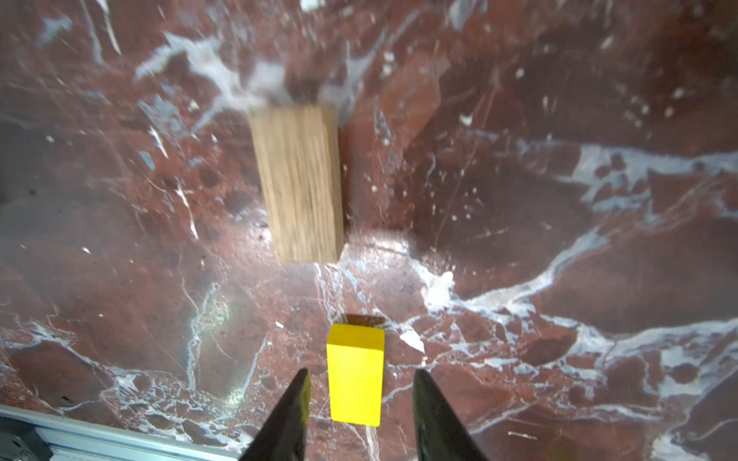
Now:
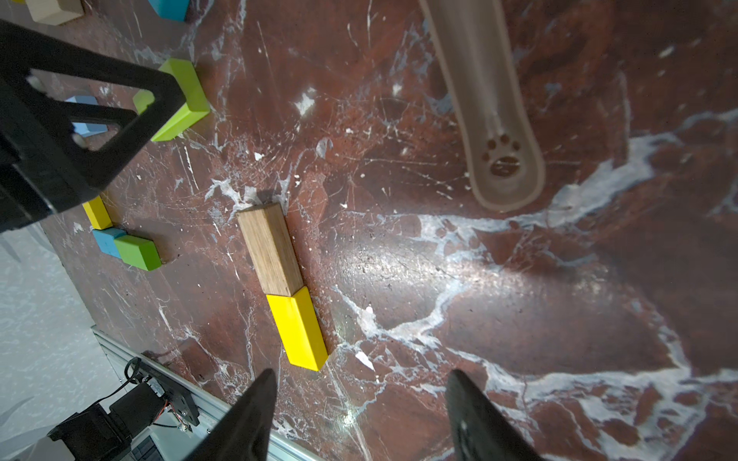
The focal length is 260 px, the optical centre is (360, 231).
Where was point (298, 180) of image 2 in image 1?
[389, 64]
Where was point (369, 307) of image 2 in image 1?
[449, 272]
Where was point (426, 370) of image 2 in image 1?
[500, 343]
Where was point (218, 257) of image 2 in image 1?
[151, 198]
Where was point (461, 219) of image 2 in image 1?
[639, 154]
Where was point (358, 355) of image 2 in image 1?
[404, 336]
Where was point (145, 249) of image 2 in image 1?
out of view
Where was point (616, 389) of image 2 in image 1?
[702, 337]
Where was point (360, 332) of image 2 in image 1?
[420, 306]
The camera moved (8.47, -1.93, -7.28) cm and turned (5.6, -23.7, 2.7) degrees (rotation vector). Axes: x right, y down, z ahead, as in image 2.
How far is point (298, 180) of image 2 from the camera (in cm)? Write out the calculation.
In image 1: (389, 64)
Lens distortion: small, but non-square pixels can throw off triangulation
Depth by eye ≈ 16.0 cm
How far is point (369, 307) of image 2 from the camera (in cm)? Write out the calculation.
In image 1: (449, 272)
Lens distortion: small
With the camera's turn undone = (449, 272) rotated by (-5.6, 23.7, -2.7) degrees = (607, 306)
Shift in x = 607 - 369 = 238 px
Pixels from centre = 607 - 360 = 247 px
Depth = (focal length · move right - pixels from centre · move ahead) / shift = (260 · 8.47 - 247 · (-7.28)) / 238 = (2202.2 - (-1798.16)) / 238 = 4000.36 / 238 = 16.8 cm
